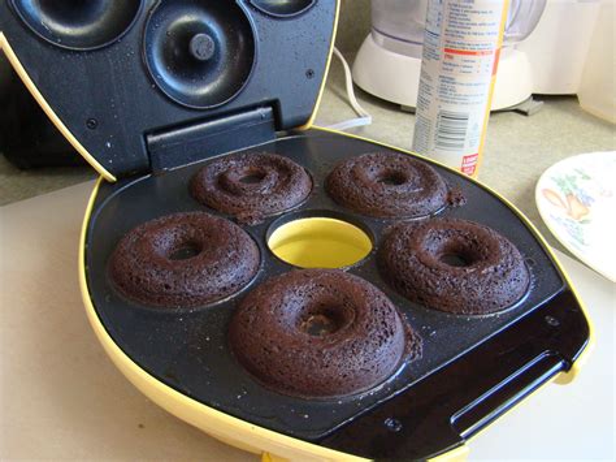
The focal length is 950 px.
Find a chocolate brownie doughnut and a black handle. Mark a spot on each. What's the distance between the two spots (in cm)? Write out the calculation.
Chocolate brownie doughnut: pixel (320, 335), depth ≈ 44.9 cm
Black handle: pixel (506, 394), depth ≈ 42.1 cm
Offset in the image plane ≈ 8.5 cm
Depth offset = 44.9 - 42.1 = 2.8 cm
Distance = √(offset in the image plane² + depth offset²) = √(8.5² + 2.8²) = 8.9 cm
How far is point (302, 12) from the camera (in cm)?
58.0
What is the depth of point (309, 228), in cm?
53.7
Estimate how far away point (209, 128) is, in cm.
56.9
